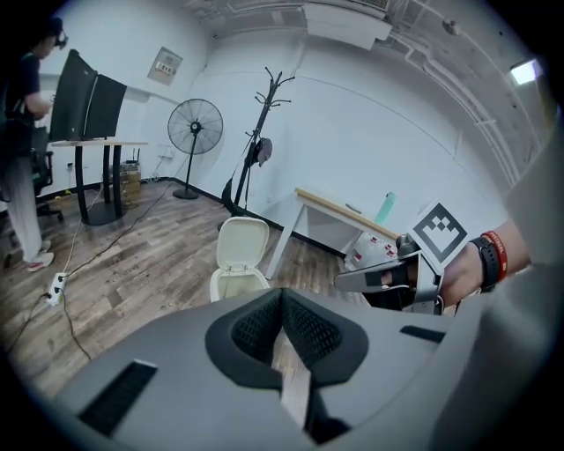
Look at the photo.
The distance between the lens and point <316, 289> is 131.6 centimeters.
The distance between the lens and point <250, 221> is 49.7 centimeters.
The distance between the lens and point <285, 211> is 214.0 centimeters.
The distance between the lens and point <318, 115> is 164.5 centimeters.
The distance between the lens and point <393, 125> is 141.7 centimeters.
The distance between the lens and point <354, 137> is 162.6 centimeters.
